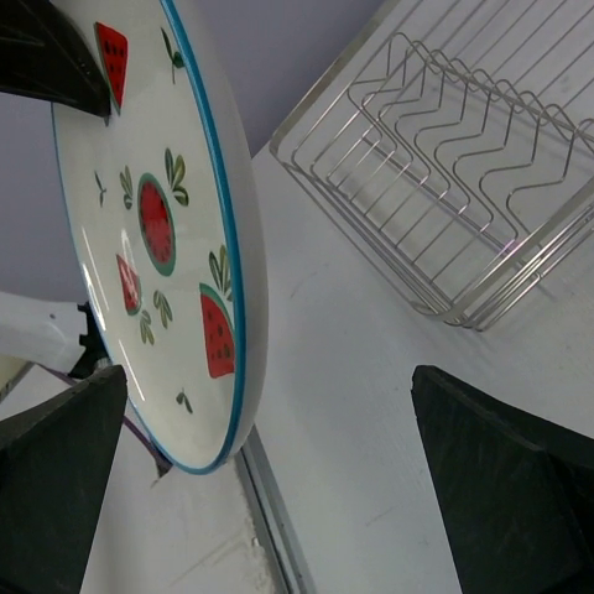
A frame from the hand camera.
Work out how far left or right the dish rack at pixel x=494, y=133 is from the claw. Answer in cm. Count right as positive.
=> +22
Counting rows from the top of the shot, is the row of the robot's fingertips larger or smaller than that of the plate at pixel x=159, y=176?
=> larger
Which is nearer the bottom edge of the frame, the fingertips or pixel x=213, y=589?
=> pixel x=213, y=589
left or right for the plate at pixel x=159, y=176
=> left
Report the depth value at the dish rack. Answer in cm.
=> 48
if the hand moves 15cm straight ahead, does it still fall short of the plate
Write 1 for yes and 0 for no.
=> 0
